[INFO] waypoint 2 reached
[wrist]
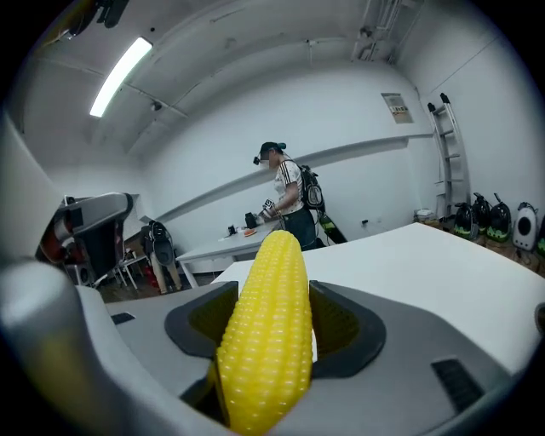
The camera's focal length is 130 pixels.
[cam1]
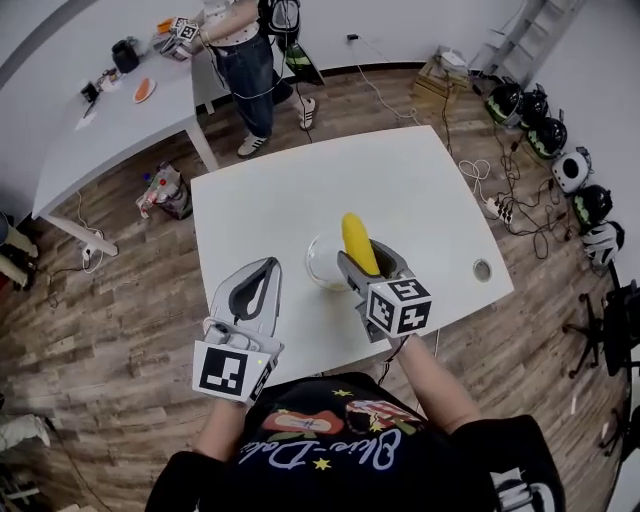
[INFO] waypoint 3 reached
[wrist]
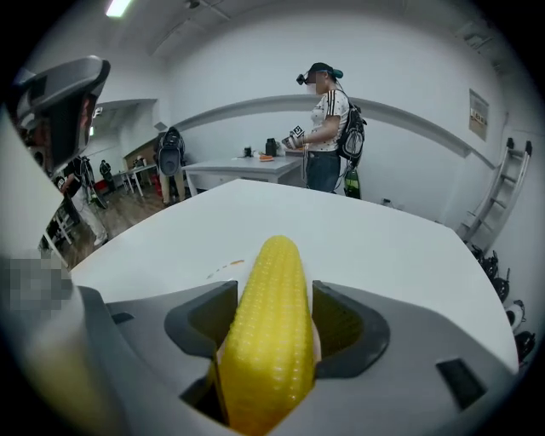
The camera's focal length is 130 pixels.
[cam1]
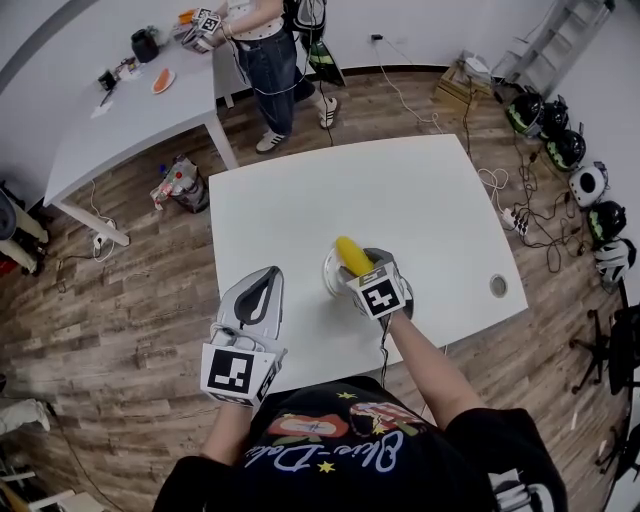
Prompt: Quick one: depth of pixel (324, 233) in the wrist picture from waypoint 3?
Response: 0.7 ft

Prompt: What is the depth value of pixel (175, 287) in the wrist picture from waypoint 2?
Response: 5.9 ft

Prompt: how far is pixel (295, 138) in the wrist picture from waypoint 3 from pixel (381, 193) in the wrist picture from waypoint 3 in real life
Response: 4.5 ft

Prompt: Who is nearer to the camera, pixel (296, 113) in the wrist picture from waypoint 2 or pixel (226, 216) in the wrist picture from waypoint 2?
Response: pixel (296, 113) in the wrist picture from waypoint 2

